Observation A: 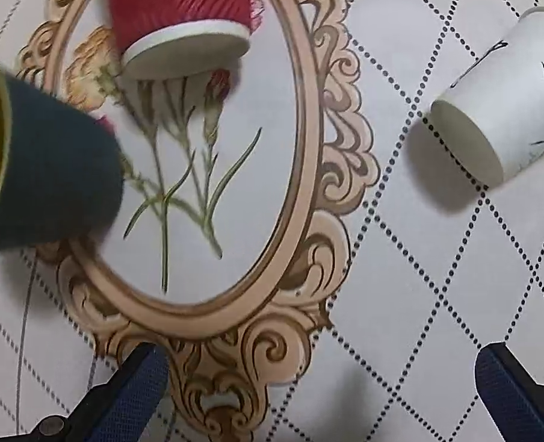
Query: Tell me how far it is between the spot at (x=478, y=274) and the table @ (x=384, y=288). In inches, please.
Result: Looks like 2.3 inches.
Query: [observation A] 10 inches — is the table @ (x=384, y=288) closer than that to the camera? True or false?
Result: True
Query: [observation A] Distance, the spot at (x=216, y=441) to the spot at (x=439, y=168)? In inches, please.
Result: Looks like 8.0 inches.
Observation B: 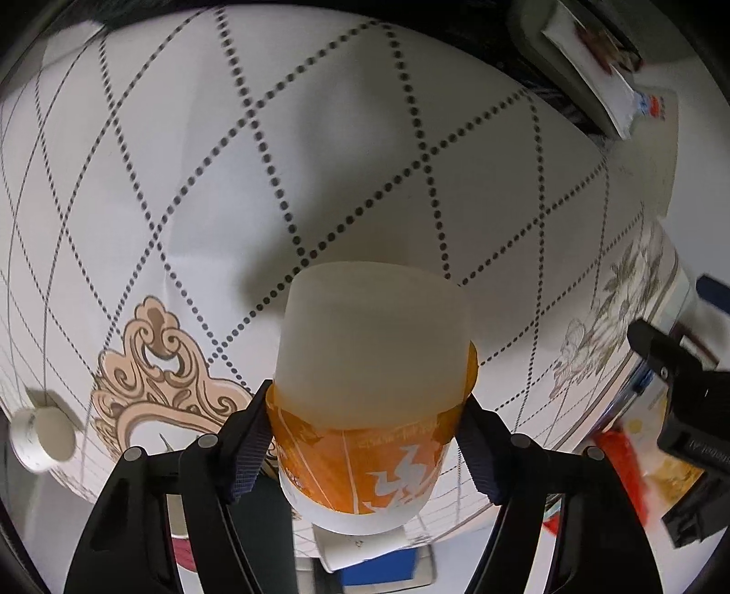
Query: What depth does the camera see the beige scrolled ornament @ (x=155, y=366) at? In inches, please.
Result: It's about 5.4 inches away.
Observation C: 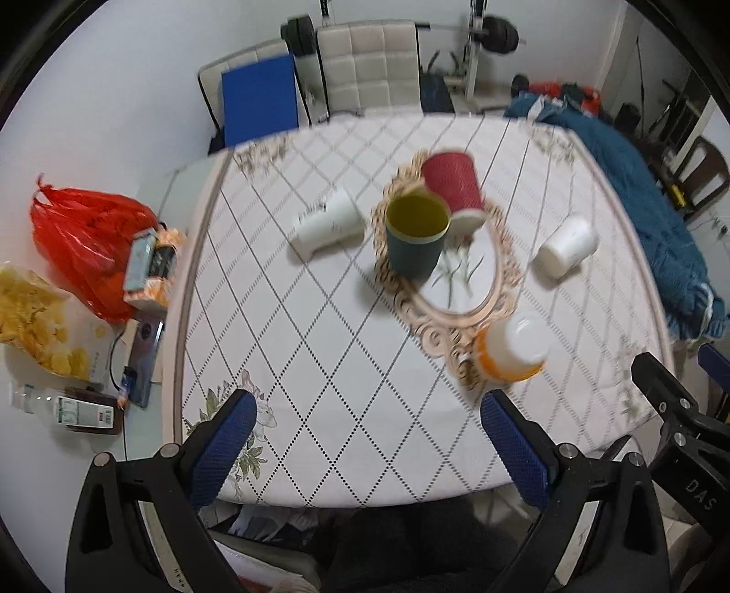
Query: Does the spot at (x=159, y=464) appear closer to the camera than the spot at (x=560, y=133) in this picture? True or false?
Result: True
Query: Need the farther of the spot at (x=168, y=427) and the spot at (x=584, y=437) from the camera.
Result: The spot at (x=168, y=427) is the more distant one.
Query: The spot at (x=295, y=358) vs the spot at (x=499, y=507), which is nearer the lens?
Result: Pretty sure it's the spot at (x=295, y=358).
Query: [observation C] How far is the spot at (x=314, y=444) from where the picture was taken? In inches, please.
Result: Looks like 12.1 inches.
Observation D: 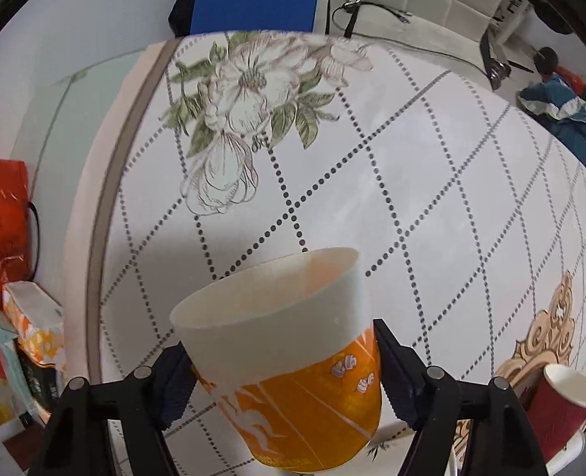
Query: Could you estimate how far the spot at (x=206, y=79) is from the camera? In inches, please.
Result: The camera is 6.2 inches from the spot at (x=206, y=79).
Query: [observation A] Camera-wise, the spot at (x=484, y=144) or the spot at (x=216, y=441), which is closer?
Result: The spot at (x=484, y=144) is in front.
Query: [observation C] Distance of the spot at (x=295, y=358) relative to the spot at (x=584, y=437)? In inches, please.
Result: Just about 16.2 inches.
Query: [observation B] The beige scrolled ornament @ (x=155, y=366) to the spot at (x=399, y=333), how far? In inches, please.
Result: Just about 6.0 inches.
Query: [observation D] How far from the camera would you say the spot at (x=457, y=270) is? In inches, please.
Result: Its depth is about 5.6 inches.
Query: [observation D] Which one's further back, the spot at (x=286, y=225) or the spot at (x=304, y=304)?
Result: I think the spot at (x=286, y=225).
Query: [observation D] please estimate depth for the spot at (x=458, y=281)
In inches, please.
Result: 5.5 inches.
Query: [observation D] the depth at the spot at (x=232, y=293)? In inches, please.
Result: The depth is 4.9 inches.
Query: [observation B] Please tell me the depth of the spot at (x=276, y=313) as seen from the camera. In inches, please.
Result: Maybe 5.1 inches.
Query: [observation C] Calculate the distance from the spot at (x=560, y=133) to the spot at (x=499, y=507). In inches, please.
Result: Looks like 48.6 inches.
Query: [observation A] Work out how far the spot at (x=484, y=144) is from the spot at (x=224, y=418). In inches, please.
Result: About 7.8 inches.
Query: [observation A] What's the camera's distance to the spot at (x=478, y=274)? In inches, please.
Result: It's roughly 7.3 inches from the lens.
